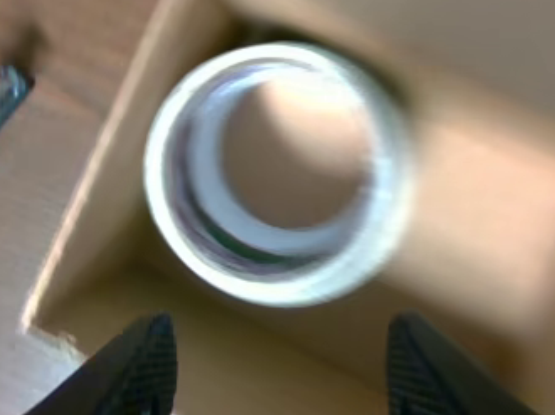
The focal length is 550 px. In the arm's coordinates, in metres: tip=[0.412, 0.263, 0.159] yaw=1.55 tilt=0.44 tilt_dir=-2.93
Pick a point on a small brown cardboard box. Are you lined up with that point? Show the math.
Small brown cardboard box: at (540, 32)
Going straight down, the gripper lands at: (318, 225)
Gap right in the picture: about 0.078 m
Gap up in the picture: about 0.076 m
Picture right, in the arm's axes = (cos(yaw), sin(yaw)) = (cos(1.55), sin(1.55)) = (0.021, 1.000)
Picture up, in the arm's axes = (-sin(yaw), cos(yaw)) = (-1.000, 0.021)
Move = gap right * picture right + gap up * picture up = 0.078 * (0.021, 1.000) + 0.076 * (-1.000, 0.021) = (-0.074, 0.080) m
New position = tip + move = (0.412, 0.263) + (-0.074, 0.080) = (0.338, 0.343) m
Distance to move = sqrt((-0.074)^2 + 0.080^2) = 0.109 m
Lined up (within 0.02 m)? 0.109 >= 0.02, so no
